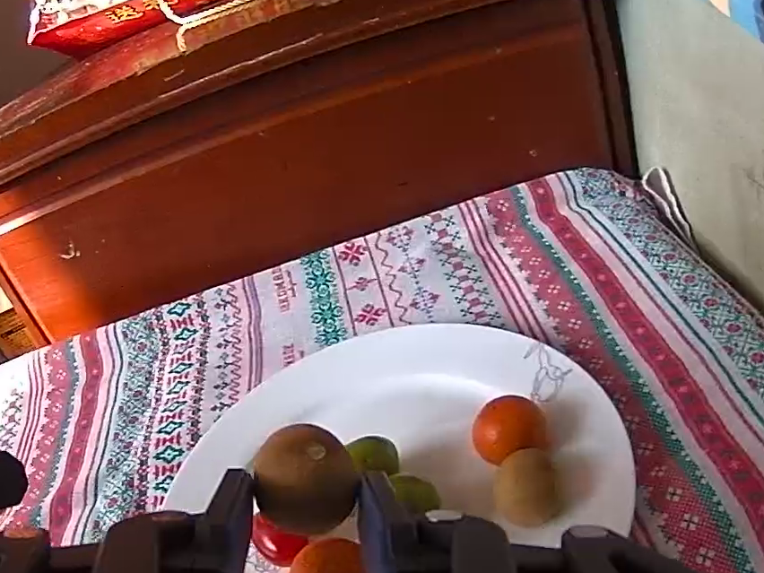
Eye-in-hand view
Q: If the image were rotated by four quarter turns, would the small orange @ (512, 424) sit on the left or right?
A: Right.
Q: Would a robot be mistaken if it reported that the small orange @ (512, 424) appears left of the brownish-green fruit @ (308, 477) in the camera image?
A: Yes.
